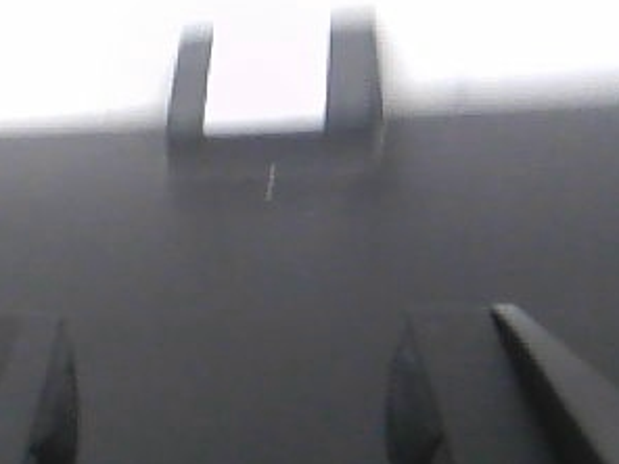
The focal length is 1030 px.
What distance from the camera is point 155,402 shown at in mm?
471

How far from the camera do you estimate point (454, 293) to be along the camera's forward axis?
52.6cm

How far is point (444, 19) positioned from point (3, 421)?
656 mm

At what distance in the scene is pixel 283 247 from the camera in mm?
587

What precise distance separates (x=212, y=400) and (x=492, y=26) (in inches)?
14.56

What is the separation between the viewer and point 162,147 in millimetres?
738

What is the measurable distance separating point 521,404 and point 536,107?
642 millimetres

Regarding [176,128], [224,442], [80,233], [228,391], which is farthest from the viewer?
[176,128]

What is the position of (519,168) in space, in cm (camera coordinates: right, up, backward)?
(12.7, 4.0, -64.0)

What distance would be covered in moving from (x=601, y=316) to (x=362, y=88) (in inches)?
10.16

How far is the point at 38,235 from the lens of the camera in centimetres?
63.4

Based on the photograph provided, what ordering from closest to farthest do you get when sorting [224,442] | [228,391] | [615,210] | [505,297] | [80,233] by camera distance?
[224,442] → [228,391] → [505,297] → [615,210] → [80,233]

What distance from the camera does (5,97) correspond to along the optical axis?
794mm

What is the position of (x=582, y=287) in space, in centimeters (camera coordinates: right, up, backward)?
(13.0, -2.5, -51.6)

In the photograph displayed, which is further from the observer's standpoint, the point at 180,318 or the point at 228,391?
the point at 180,318

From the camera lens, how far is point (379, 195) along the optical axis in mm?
631

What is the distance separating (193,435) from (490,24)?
0.393 metres

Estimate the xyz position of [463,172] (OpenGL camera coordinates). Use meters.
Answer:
(0.095, 0.037, -0.647)

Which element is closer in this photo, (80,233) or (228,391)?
(228,391)

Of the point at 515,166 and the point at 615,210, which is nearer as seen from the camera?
the point at 615,210

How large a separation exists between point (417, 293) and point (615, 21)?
0.288m

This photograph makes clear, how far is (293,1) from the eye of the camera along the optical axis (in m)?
0.726

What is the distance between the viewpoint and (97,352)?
510 mm
